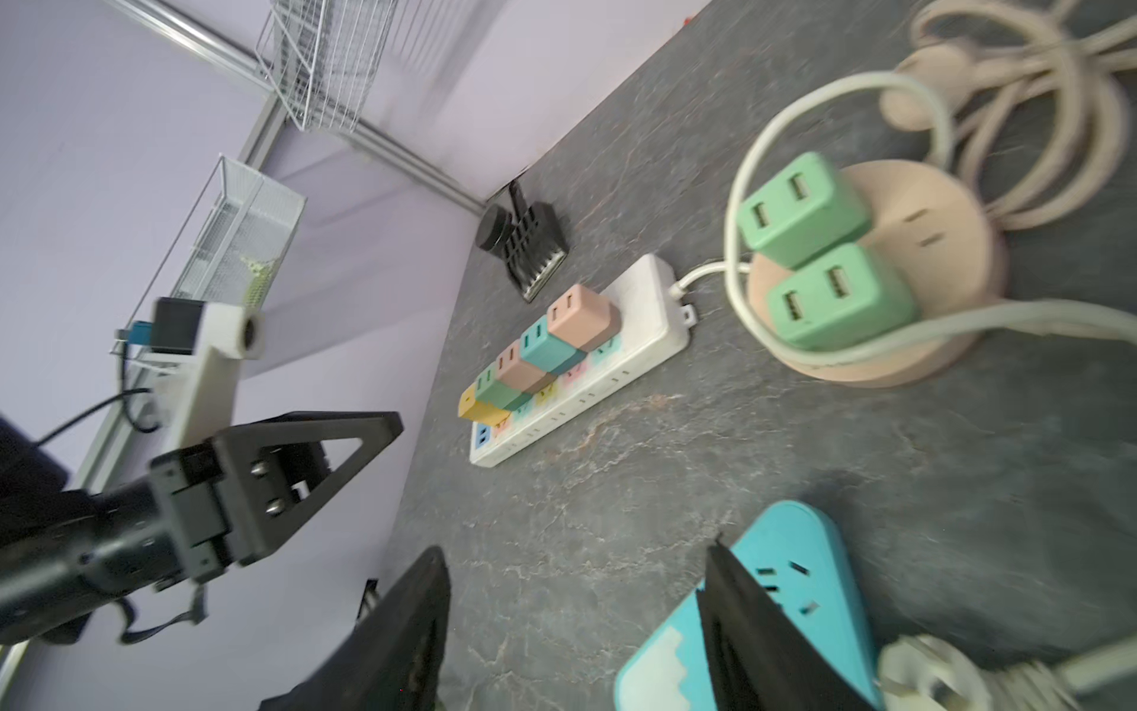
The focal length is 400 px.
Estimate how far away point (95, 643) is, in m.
0.522
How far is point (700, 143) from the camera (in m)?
0.359
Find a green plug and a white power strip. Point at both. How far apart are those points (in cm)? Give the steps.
Green plug: pixel (842, 300), depth ≈ 15.2 cm
White power strip: pixel (657, 319), depth ≈ 28.7 cm
Difference in the image plane ≈ 4.1 cm
Depth difference = 28.7 − 15.2 = 13.5 cm
Total distance = √(difference in the image plane² + depth difference²) = √(4.1² + 13.5²) = 14.1 cm
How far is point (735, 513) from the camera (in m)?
0.231
